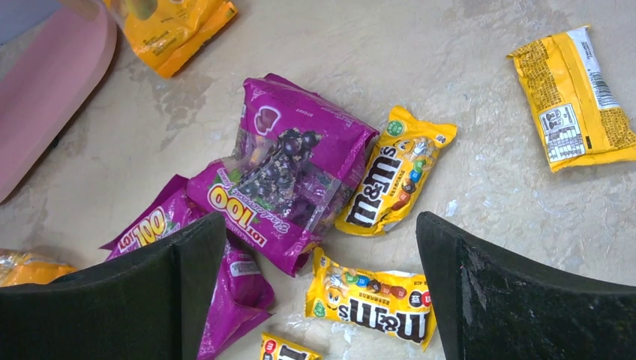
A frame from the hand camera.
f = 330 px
The Euclidean distance from the gripper fingertips to the purple bag at (x=279, y=187) is 11.7 cm.
Only counting the approach direction, the yellow pack at (x=581, y=121) is forward of the fingertip plane by 11.0 cm.
The side offset from the fingertips to the large orange-yellow candy bag at (x=169, y=26) works out to 18.5 cm left.
The sideways correction needed to align the end effector with the yellow pack at (x=581, y=121) is 19.9 cm right.
